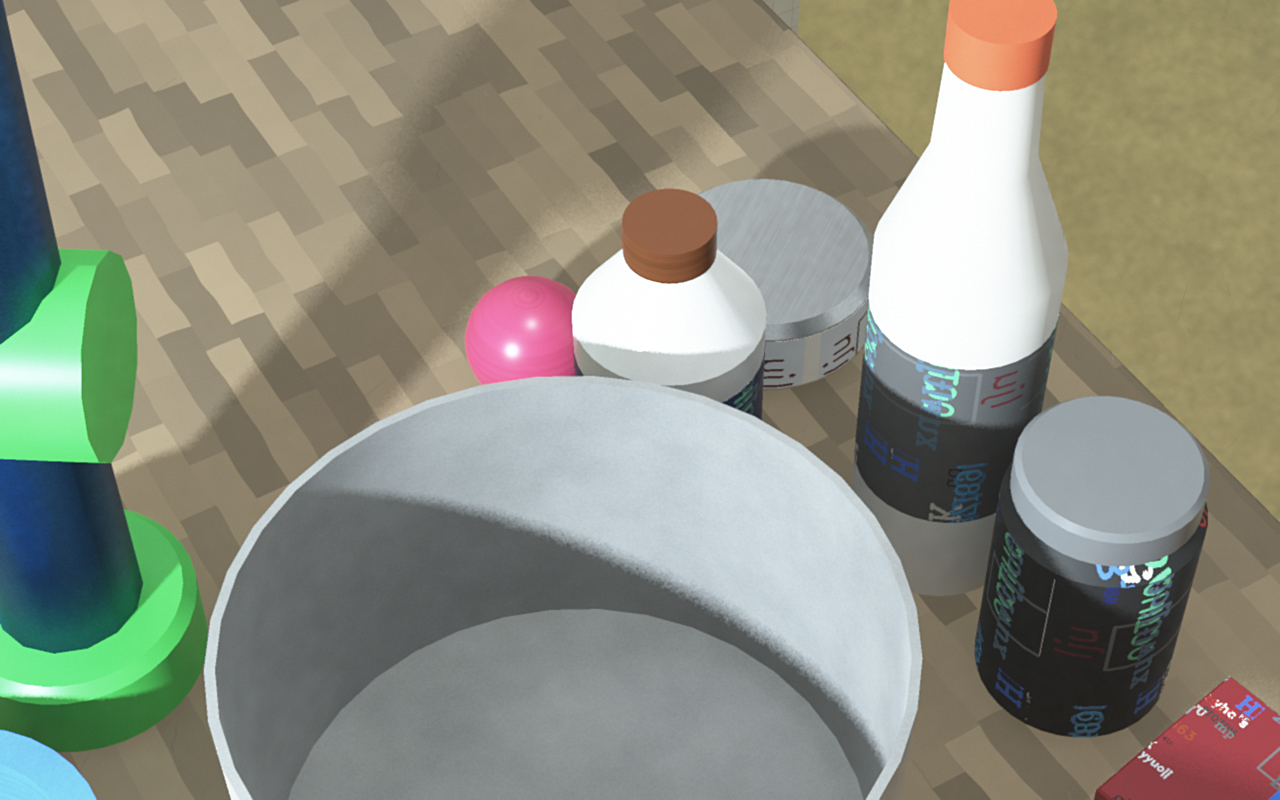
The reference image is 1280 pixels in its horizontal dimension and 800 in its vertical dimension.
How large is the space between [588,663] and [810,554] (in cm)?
10.1

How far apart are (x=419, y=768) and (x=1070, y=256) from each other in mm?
1389

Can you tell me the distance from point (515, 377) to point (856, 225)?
0.144 metres

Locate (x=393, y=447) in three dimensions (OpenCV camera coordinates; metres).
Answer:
(-0.075, 0.015, 0.726)

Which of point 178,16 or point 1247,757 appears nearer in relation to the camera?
point 1247,757

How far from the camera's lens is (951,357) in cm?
72.9

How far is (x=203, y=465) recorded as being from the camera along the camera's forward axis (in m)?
0.859

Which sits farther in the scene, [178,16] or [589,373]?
[178,16]

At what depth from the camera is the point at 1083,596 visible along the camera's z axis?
0.717m

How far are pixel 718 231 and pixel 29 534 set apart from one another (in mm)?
293

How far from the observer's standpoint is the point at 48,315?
662 millimetres

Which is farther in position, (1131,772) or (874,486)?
(874,486)

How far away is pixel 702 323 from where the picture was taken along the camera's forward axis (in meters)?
0.753

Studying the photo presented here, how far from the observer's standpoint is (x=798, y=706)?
2.568 feet

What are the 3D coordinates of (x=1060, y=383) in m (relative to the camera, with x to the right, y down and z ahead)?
(0.156, -0.006, 0.883)

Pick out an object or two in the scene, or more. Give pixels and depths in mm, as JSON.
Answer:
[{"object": "ball", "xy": [522, 331], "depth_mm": 843}]

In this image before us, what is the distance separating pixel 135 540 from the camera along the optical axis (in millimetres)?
792

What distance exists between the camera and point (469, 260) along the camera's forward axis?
3.047ft
